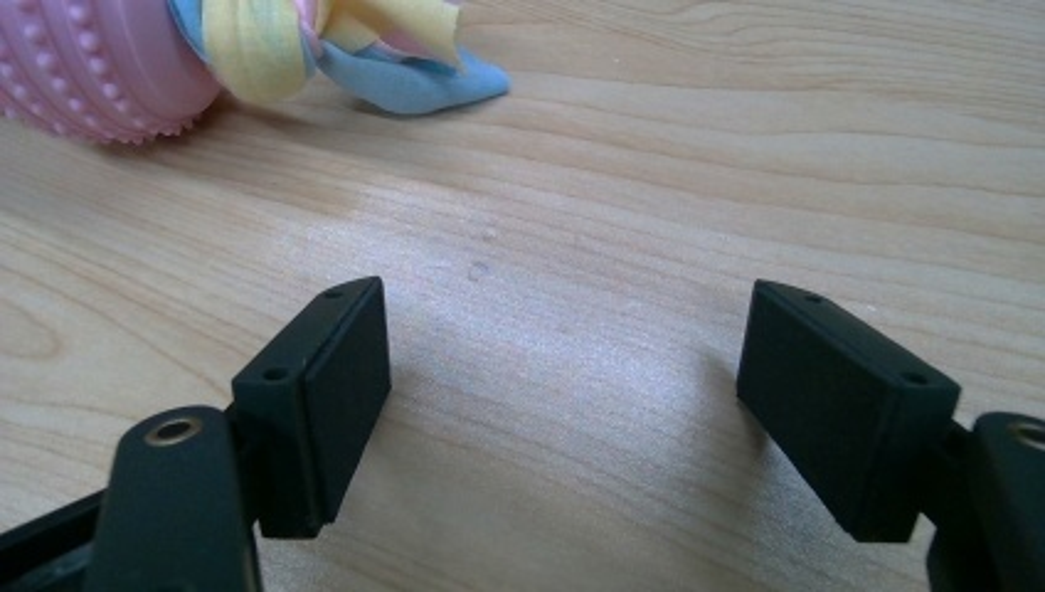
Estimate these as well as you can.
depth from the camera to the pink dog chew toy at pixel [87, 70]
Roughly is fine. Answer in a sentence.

The distance from the camera to the pink dog chew toy at pixel [87, 70] comes out to 100 mm.

